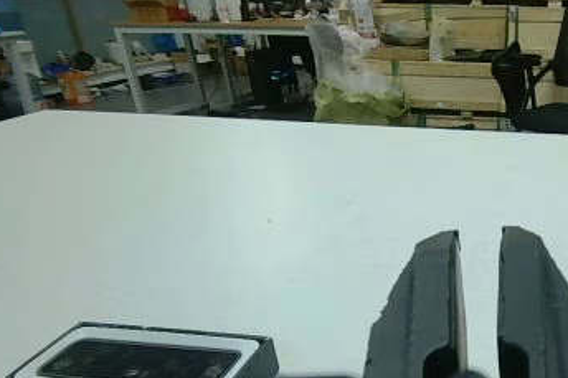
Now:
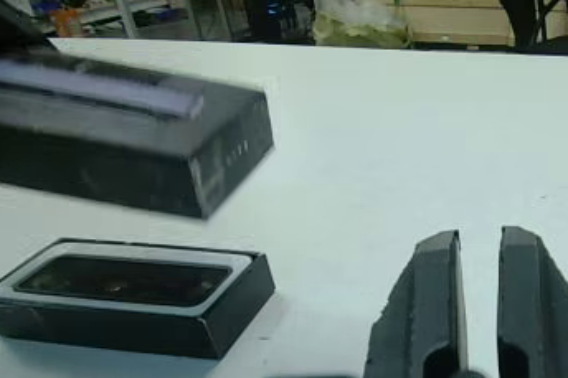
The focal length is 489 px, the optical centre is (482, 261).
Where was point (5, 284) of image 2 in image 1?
[29, 368]
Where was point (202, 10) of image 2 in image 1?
[206, 75]
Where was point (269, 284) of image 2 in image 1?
[274, 367]
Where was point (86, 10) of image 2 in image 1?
[94, 73]
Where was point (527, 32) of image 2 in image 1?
[517, 100]
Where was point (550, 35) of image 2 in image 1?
[539, 103]
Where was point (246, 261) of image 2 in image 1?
[255, 345]
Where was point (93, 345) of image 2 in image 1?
out of view
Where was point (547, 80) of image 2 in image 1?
[534, 158]
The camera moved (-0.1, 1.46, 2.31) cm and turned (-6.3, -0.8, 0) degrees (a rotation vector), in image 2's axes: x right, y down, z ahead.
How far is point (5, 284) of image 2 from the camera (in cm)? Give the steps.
In image 1: (29, 368)
Lens distortion: too large to triangulate
Depth by eye ≈ 20.5 cm
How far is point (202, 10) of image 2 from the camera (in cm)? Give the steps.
In image 1: (206, 75)
Lens distortion: small
With the camera's turn undone = (206, 75) rotated by (6.3, 0.8, 0) degrees = (201, 12)
Parallax in y = 12 − 10 = 2 px, too small to triangulate
Depth by eye ≈ 366.8 cm
